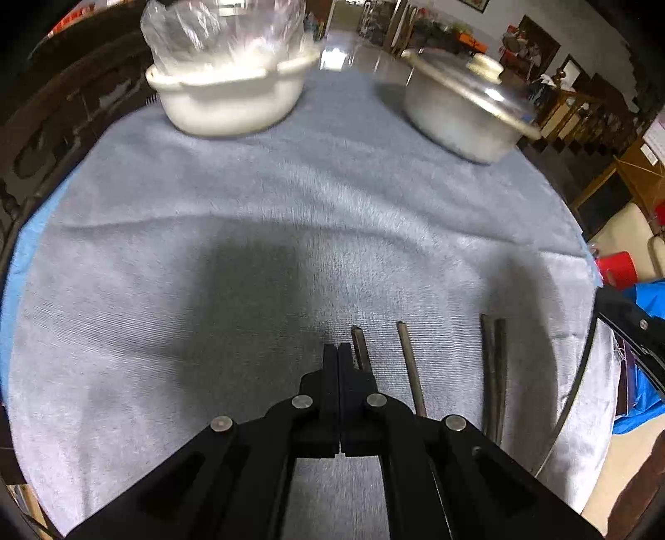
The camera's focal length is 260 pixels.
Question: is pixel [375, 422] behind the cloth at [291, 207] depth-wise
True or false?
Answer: False.

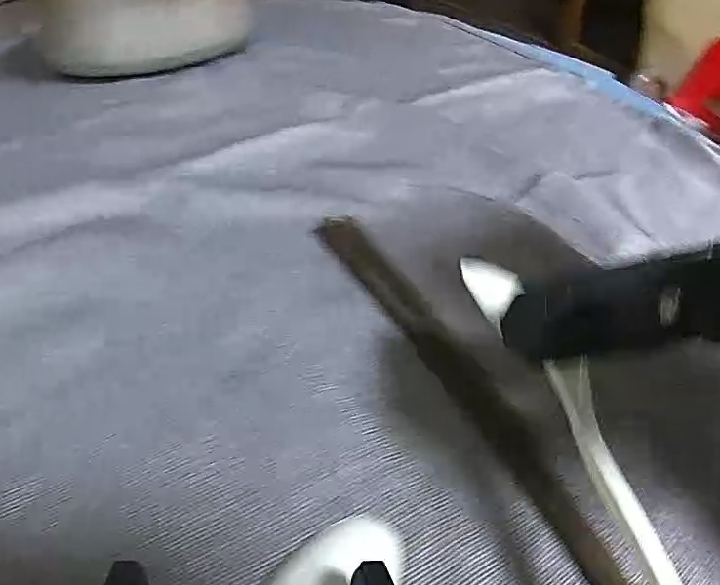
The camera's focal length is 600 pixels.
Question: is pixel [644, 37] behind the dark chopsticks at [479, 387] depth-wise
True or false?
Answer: True.

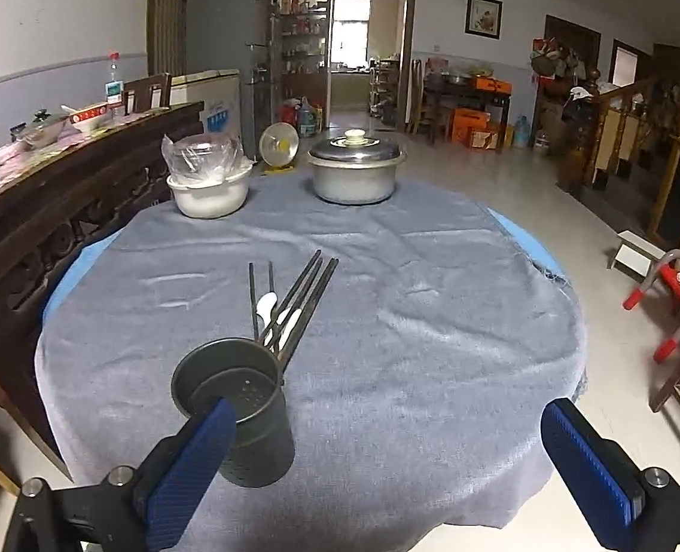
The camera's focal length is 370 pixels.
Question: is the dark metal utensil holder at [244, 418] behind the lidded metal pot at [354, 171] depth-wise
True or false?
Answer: False.

